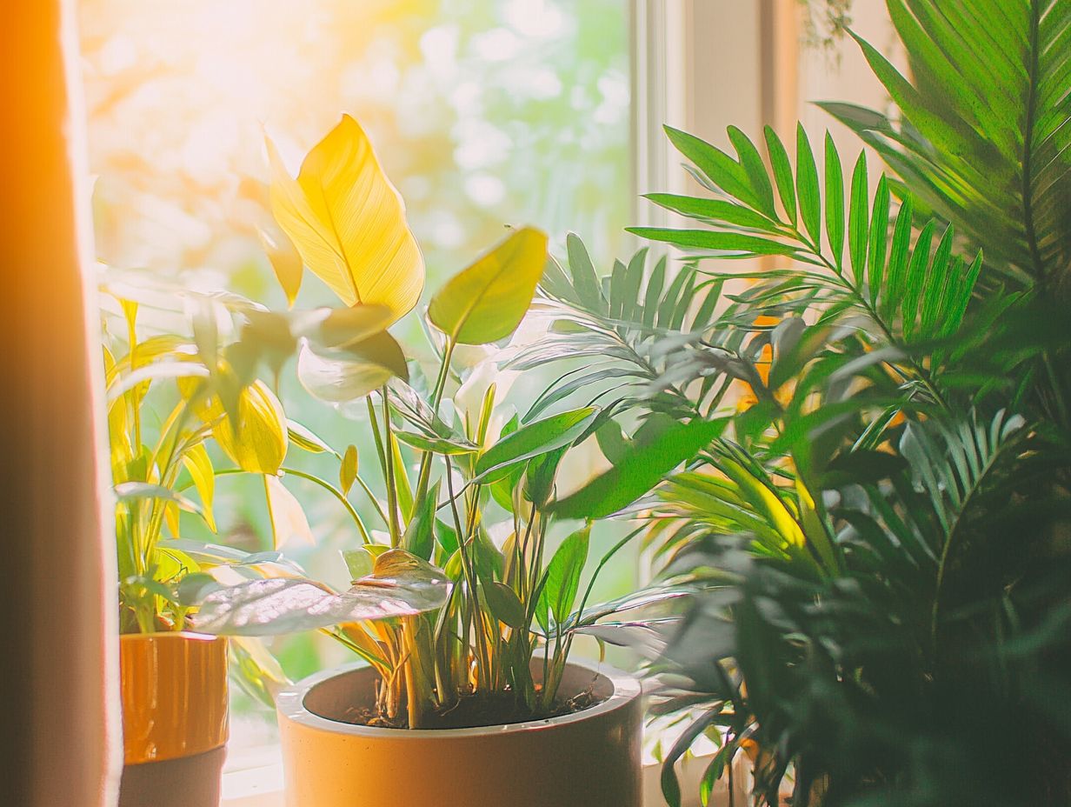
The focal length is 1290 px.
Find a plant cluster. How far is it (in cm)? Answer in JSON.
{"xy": [426, 464], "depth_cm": 85.4}
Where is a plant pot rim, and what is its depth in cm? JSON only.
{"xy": [323, 723], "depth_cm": 78.2}
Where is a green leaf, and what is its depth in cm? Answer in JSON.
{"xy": [323, 604], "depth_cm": 65.2}
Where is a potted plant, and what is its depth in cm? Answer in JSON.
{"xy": [155, 545], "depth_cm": 85.4}
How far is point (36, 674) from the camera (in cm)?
68.2
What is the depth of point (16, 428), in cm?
68.3
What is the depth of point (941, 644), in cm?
73.6
